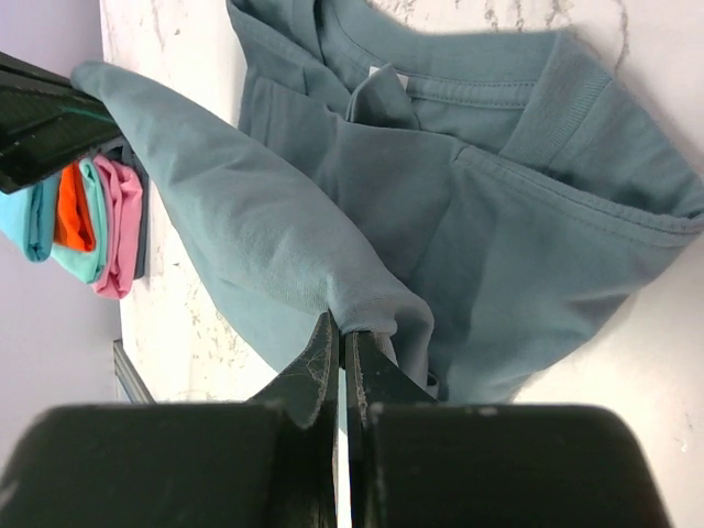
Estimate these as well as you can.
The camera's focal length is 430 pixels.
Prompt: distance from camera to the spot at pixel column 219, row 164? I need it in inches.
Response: Roughly 7.9 in.

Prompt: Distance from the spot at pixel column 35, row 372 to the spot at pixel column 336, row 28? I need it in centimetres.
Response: I'd say 85.6 cm.

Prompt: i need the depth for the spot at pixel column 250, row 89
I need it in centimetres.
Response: Roughly 31.0 cm.

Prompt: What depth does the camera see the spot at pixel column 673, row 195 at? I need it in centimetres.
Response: Roughly 14.0 cm from the viewpoint.

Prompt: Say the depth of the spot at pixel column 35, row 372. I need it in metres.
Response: Somewhere near 0.786 m.

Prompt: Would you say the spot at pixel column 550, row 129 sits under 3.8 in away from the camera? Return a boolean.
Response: False

